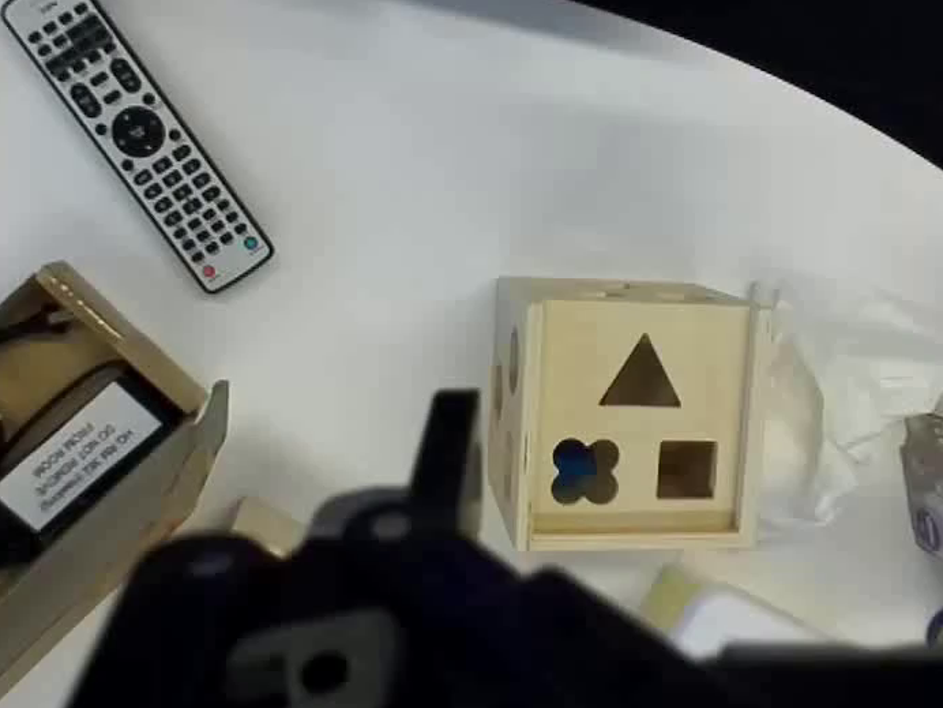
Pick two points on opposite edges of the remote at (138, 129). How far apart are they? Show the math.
Real size ~ 4.9 cm
Edge pixels: (104, 155), (170, 105)
Apparent size = sqrt((170 - 104)**2 + (155 - 105)**2) = 83 px
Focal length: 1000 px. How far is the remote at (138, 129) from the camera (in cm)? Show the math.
Depth = focal length * real size / apparent size = 1000 * 4.9 / 83 = 59.0 cm
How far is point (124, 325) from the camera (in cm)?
61.6
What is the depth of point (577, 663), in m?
0.09
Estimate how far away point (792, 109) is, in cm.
69.5
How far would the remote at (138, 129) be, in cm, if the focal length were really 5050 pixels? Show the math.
Depth = focal length * real size / apparent size = 5050 * 4.9 / 83 = 298.1 cm
